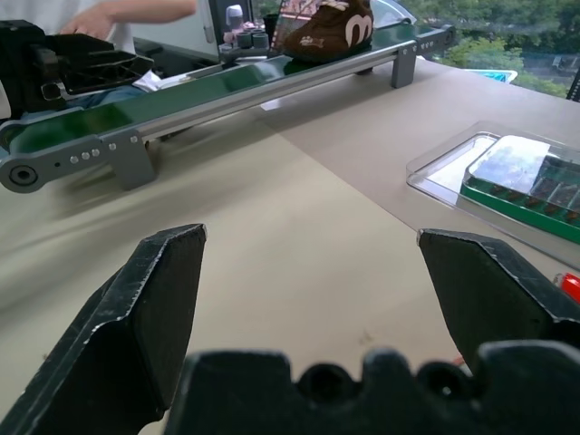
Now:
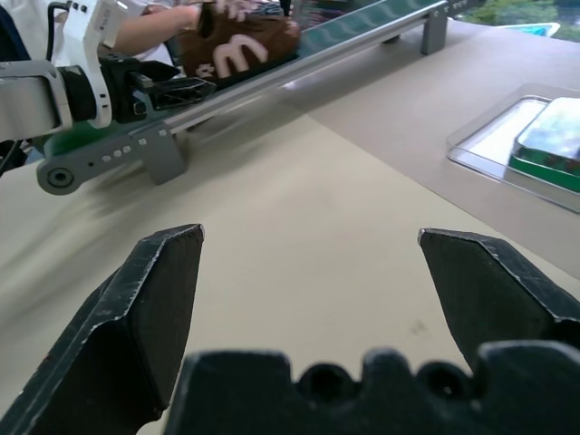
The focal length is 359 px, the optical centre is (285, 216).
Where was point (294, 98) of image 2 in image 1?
[269, 118]
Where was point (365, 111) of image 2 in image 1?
[335, 135]
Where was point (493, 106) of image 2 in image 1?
[451, 139]
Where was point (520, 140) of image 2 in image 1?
[471, 171]
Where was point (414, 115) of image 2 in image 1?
[380, 142]
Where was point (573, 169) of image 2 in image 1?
[514, 198]
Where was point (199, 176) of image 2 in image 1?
[169, 185]
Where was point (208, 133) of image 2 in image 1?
[182, 145]
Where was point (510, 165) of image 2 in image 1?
[462, 193]
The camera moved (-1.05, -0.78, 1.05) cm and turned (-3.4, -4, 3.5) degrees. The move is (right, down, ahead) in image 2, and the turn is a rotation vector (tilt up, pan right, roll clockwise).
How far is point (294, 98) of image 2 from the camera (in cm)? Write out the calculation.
Same point in image 1: (269, 118)
Lens distortion: small
Without the rotation = (269, 118) rotated by (3.4, 4, -3.5) degrees = (287, 95)
Shift in x = 287 - 294 = -7 px, too small to triangulate
Depth ≈ 52.5 cm
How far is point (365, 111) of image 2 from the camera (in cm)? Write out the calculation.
Same point in image 1: (335, 135)
Lens distortion: small
Without the rotation = (335, 135) rotated by (3.4, 4, -3.5) degrees = (356, 107)
Shift in x = 356 - 365 = -9 px, too small to triangulate
Depth ≈ 46.1 cm
